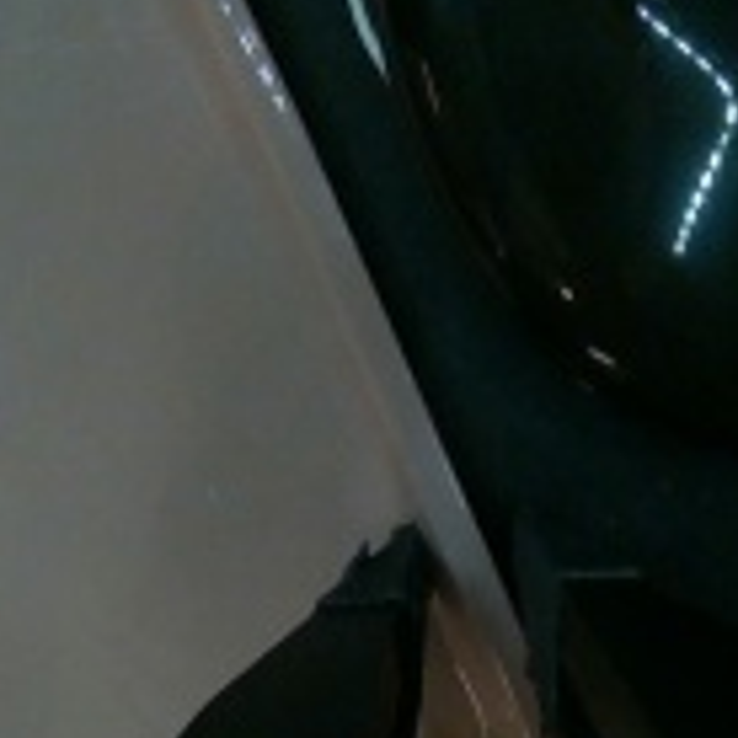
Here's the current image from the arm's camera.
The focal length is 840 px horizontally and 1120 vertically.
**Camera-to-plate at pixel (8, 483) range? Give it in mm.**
Approximately 139 mm.

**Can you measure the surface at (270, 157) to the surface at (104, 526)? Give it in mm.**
Approximately 52 mm.

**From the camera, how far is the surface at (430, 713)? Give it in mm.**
Approximately 135 mm.

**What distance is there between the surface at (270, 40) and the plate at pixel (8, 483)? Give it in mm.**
Approximately 68 mm.

